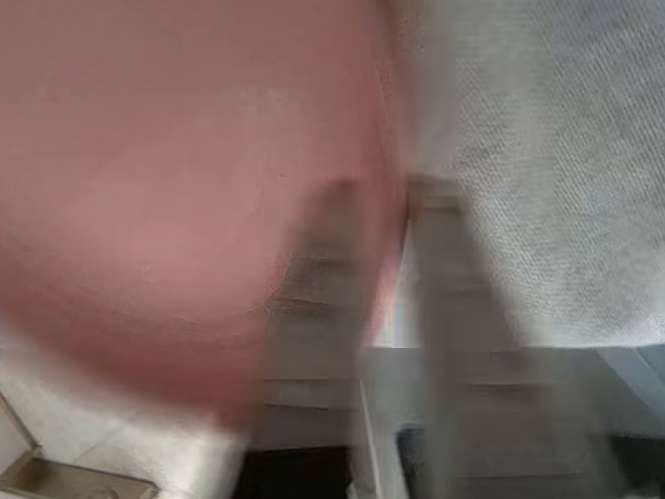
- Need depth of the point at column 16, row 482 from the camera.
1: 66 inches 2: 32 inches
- 1
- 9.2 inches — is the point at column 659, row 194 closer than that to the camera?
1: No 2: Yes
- 2
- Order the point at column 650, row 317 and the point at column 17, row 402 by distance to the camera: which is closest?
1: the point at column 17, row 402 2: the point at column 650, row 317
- 2
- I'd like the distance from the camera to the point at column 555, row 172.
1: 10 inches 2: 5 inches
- 2
